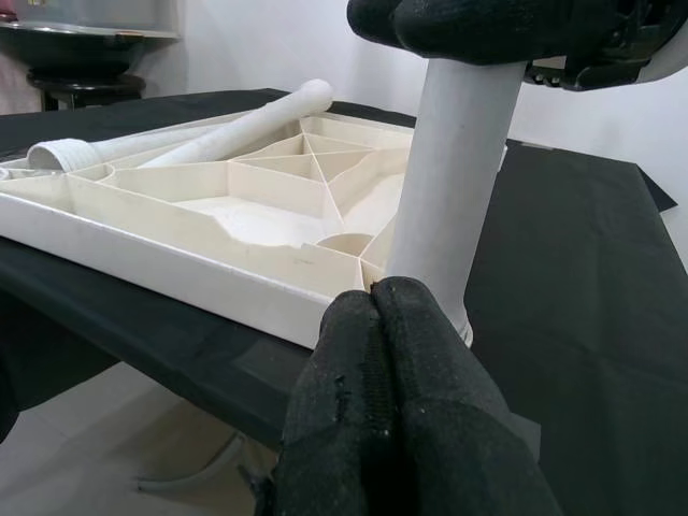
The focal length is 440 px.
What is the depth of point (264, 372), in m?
0.21
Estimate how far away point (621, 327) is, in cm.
28.0
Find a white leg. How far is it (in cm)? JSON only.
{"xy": [469, 101], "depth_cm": 14.4}
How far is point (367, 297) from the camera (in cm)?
8.7
